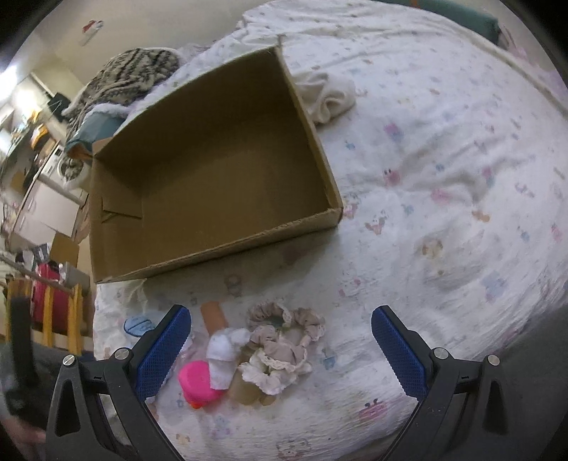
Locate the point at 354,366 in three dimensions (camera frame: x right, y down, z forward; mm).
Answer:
(58, 97, 150)

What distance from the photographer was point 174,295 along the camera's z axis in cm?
24.9

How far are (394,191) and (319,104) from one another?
0.151 meters

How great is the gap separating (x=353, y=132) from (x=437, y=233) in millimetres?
175

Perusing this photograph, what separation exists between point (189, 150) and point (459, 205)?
0.356 meters

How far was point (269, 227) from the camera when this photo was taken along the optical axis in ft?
0.794

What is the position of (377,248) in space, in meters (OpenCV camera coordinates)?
(0.086, 0.002, 0.185)

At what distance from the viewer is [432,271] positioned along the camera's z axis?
159mm

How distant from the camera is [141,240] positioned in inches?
11.37

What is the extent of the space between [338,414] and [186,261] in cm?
18.9

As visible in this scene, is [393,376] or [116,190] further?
[116,190]

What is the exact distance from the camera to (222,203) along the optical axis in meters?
0.262

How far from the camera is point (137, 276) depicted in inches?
8.13

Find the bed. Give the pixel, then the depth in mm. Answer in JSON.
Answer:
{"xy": [444, 177], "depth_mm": 191}

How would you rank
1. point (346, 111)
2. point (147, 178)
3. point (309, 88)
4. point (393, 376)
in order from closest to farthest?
point (393, 376)
point (309, 88)
point (346, 111)
point (147, 178)

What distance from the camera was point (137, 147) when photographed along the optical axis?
23.5 centimetres

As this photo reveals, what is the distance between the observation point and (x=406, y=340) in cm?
7.2

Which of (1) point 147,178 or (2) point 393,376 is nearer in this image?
(2) point 393,376
